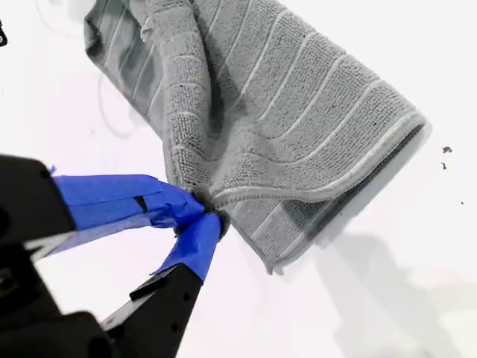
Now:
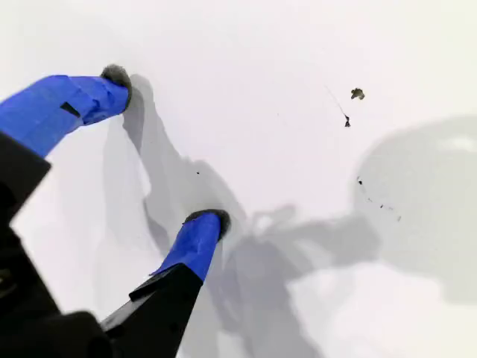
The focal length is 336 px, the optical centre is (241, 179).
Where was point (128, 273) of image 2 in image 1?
[279, 308]
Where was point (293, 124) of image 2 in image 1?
[397, 179]
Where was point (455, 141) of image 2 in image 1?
out of view
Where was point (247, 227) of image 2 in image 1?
[374, 256]
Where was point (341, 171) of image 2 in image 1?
[439, 205]
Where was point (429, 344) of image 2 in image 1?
out of view
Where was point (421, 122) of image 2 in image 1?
out of view
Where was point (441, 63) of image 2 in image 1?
out of view
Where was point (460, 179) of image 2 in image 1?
out of view
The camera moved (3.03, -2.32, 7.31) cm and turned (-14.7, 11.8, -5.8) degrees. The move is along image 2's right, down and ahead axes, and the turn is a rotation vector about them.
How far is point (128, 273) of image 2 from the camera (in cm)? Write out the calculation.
Same point in image 1: (279, 308)
Lens distortion: small
Corrected for the turn = (279, 308) rotated by (14.7, -11.8, 5.8) degrees = (201, 216)
Parallax in x = 201 - 128 = 73 px
Pixels from centre = 201 - 241 = -40 px
Depth = (focal length · move right - pixels from centre · move ahead) / parallax = (336 · 3.03 - (-40) · 7.31) / 73 = (1018.08 - (-292.4)) / 73 = 1310.48 / 73 = 18.0 cm
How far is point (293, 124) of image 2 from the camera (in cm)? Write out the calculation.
Same point in image 1: (397, 179)
Lens distortion: small
Corrected for the turn = (397, 179) rotated by (14.7, -11.8, 5.8) degrees = (326, 106)
Parallax in x = 326 - 293 = 33 px
Pixels from centre = 326 - 241 = 85 px
Depth = (focal length · move right - pixels from centre · move ahead) / parallax = (336 · 3.03 - 85 · 7.31) / 33 = (1018.08 - 621.35) / 33 = 396.73 / 33 = 12.0 cm
